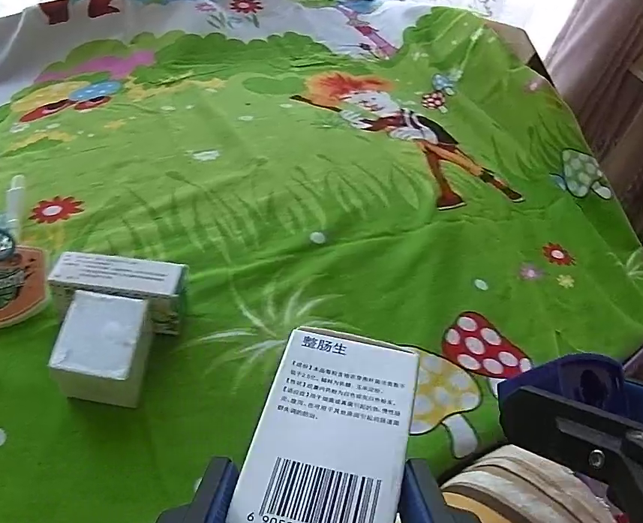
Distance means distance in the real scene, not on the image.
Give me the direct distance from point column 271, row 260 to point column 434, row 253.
11.9 cm.

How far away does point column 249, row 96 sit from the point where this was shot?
45.7 cm.

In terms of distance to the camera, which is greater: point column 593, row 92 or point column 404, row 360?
Point column 593, row 92.

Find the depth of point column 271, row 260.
29.4 cm.

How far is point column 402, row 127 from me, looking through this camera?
46.2 cm.

